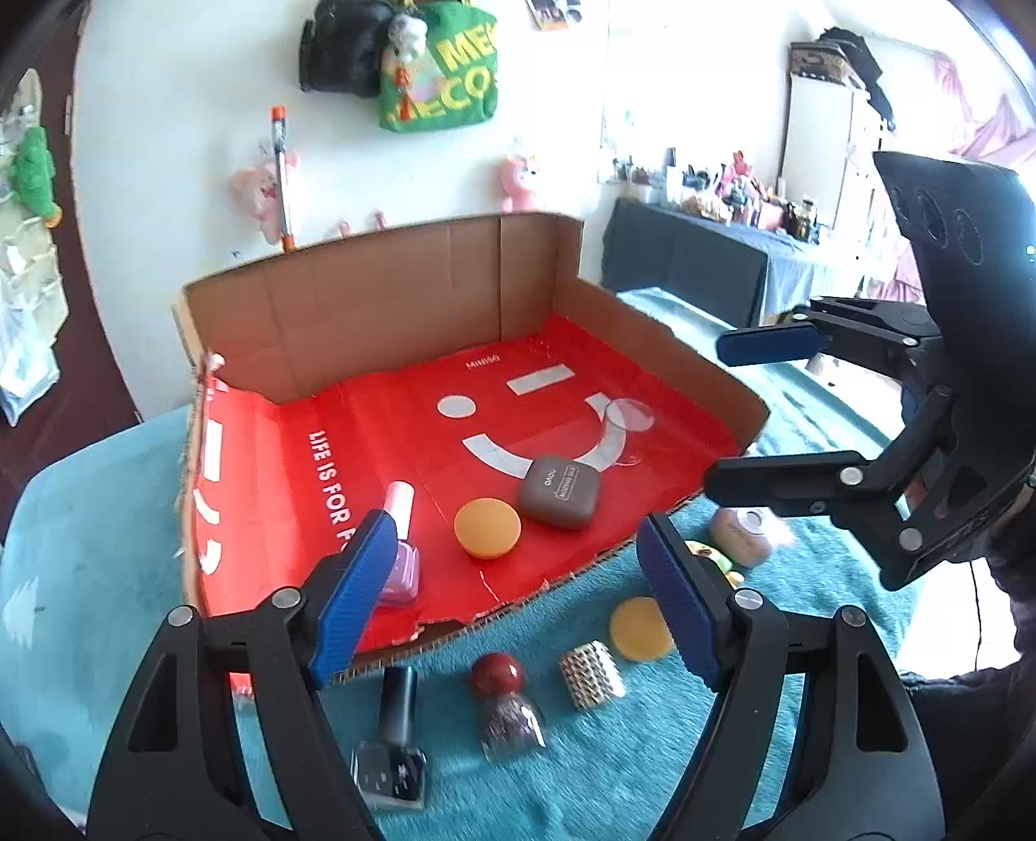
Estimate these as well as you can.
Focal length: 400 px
* **distance from camera to the orange round puff @ (487,528):** 21.6 cm
* **more distant: the red-capped bottle @ (506,702) or the brown eye-shadow case @ (559,493):** the brown eye-shadow case
* **the brown eye-shadow case @ (559,493) to the orange round puff @ (487,528) straight line:** 4.9 cm
* **the black nail polish bottle @ (392,744) to the cardboard box @ (402,292) straight line:** 32.5 cm
* **the pink compact @ (743,534) depth:** 21.1 cm
* **more remote of the black nail polish bottle @ (392,744) and the cardboard box @ (402,292):** the cardboard box
